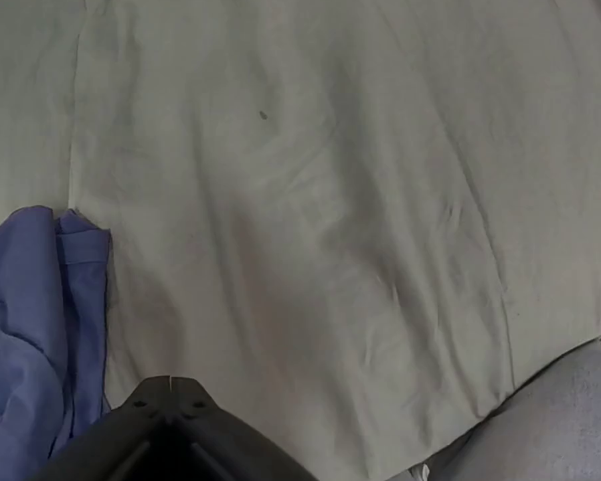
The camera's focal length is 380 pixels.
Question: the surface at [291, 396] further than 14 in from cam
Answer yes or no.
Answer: no

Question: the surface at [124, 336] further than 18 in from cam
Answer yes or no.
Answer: no

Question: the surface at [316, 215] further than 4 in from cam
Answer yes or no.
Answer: yes

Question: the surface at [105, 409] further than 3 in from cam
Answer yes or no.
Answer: yes

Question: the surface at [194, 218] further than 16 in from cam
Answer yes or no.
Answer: no

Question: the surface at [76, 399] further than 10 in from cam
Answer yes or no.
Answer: no

